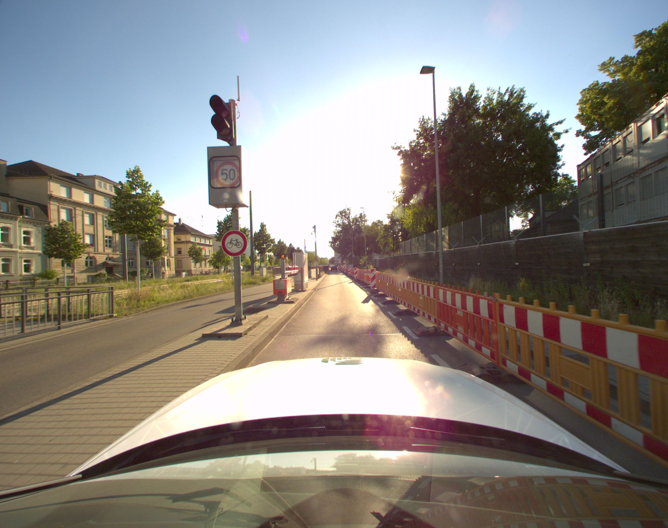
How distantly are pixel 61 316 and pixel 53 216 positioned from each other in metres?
46.8

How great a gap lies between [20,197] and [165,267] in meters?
25.1

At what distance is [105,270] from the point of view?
4629 cm

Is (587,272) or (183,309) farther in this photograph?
(183,309)

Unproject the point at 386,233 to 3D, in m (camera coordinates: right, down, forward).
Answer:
(13.22, -7.86, 68.66)

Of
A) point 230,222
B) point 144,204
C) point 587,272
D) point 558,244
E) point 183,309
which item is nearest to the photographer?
point 587,272

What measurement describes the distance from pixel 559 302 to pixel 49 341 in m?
12.0

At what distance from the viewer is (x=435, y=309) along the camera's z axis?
5652 millimetres

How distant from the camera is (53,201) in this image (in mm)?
37820

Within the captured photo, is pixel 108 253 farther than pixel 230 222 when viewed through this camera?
Yes

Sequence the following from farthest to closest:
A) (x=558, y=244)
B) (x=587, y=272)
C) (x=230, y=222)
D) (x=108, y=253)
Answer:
(x=108, y=253)
(x=230, y=222)
(x=558, y=244)
(x=587, y=272)

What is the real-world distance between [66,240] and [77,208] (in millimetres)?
29908

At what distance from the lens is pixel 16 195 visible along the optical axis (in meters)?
37.1

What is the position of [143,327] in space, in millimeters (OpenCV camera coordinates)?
(-5078, 1669, 6490)

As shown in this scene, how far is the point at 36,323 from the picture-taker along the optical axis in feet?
23.0

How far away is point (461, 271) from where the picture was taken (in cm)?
1312

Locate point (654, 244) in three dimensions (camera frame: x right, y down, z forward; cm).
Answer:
(638, -36, 505)

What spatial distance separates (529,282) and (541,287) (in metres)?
0.33

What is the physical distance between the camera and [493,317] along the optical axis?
3455 millimetres

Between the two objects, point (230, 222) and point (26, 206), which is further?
point (26, 206)

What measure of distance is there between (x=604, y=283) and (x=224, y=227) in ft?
70.4

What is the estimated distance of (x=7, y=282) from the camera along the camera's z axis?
31180 mm

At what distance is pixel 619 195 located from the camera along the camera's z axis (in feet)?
50.8
